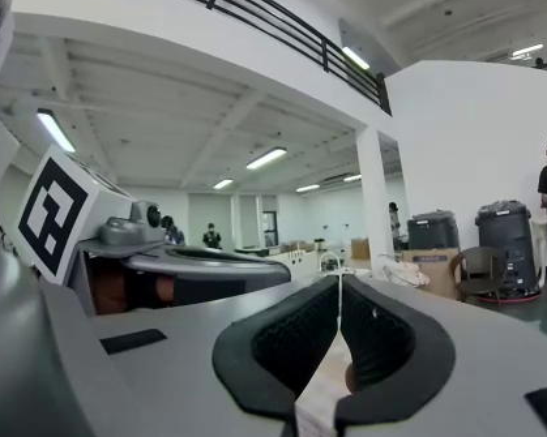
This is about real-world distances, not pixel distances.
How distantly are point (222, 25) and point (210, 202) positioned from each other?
5483mm

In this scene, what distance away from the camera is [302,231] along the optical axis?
22.750 ft

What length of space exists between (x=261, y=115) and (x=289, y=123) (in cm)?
42.4

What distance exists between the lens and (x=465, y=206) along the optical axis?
170.7cm

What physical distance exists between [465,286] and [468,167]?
5.131 feet

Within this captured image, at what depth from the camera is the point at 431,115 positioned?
6.258ft

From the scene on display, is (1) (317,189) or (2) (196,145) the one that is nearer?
(2) (196,145)

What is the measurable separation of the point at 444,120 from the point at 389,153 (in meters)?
2.019

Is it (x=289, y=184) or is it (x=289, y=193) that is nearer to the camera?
(x=289, y=184)

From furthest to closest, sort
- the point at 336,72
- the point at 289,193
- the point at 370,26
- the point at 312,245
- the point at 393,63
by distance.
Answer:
the point at 289,193 > the point at 312,245 > the point at 393,63 > the point at 370,26 > the point at 336,72

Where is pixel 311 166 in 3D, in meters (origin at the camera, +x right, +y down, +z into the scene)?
(0.884, -1.258, 4.603)

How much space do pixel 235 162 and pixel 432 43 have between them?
6.087 m

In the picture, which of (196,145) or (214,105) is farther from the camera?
(196,145)

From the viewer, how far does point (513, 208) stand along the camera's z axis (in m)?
0.925

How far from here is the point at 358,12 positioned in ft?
7.521

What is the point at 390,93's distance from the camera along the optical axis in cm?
241.1

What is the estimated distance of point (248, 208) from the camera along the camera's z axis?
6.642 metres

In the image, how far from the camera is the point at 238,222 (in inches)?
256.39

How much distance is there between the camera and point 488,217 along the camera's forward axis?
1150 mm

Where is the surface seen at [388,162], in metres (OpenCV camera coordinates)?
(2.863, -1.380, 4.238)

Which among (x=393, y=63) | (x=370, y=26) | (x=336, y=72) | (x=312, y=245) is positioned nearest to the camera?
(x=336, y=72)

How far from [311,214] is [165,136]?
4940 millimetres

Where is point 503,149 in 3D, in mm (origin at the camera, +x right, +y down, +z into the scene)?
(2646, -711, 1189)
